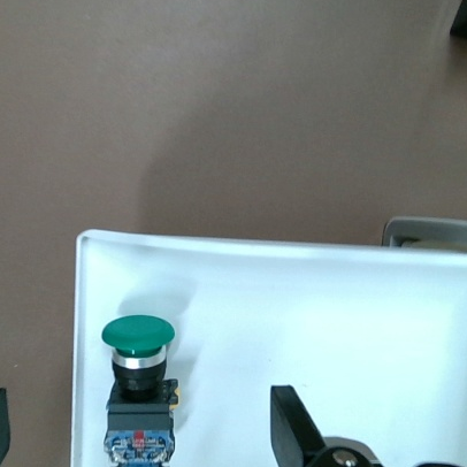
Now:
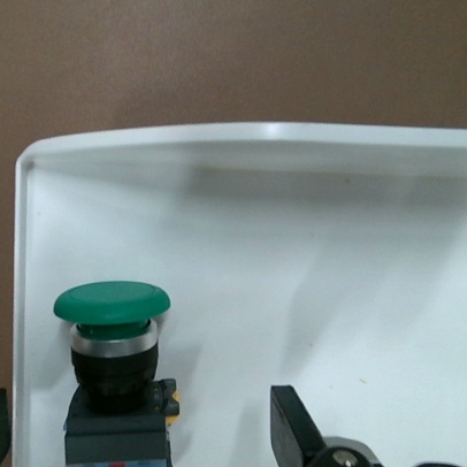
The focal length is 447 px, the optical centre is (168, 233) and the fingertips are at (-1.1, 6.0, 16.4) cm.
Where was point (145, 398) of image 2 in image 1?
[157, 392]
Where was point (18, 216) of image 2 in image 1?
[77, 268]
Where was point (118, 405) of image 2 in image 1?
[140, 396]
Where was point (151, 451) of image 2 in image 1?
[160, 425]
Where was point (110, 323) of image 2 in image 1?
[136, 349]
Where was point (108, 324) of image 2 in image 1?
[135, 349]
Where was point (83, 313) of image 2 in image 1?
[119, 341]
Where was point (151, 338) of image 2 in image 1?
[162, 356]
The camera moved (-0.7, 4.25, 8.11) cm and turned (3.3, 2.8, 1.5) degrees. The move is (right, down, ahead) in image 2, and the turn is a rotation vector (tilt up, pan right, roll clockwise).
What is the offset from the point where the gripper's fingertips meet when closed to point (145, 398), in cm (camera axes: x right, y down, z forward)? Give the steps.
Match in image 1: (157, 392)
Lens distortion: small, but the shift is too small to rely on once the turn is undone
Depth: about 15.0 cm
Right of the camera = (x - centre x) * depth / focal length = (145 - 168) * 15.0 / 447 = -0.8 cm
Down from the camera = (y - centre y) * depth / focal length = (398 - 233) * 15.0 / 447 = 5.5 cm
Offset = (right, down, depth) - fingertips = (-0.8, 5.5, 15.0) - (-1.1, 6.0, 16.4) = (0.3, -0.5, -1.4) cm
If I closed now, would that point be between the fingertips? yes
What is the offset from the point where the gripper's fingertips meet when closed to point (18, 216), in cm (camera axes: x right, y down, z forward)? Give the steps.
Match in image 1: (77, 268)
Lens distortion: small
Without the rotation = (77, 268) rotated by (-3.3, -2.8, -1.5) degrees = (55, 297)
Shift in y = 297 - 216 = 81 px
Pixels from centre = 297 - 233 = 64 px
Depth = (focal length * move down - pixels from centre * move ahead) / shift = (447 * 4.25 - 64 * 8.11) / 81 = (1899.75 - 519.04) / 81 = 1380.71 / 81 = 17.0 cm
Right of the camera = (x - centre x) * depth / focal length = (18 - 168) * 17.0 / 447 = -5.7 cm
Down from the camera = (y - centre y) * depth / focal length = (216 - 233) * 17.0 / 447 = -0.6 cm
Offset = (right, down, depth) - fingertips = (-5.7, -0.6, 17.0) - (-1.1, 6.0, 16.4) = (-4.6, -6.6, 0.6) cm
If I closed now, would that point be between the fingertips? no
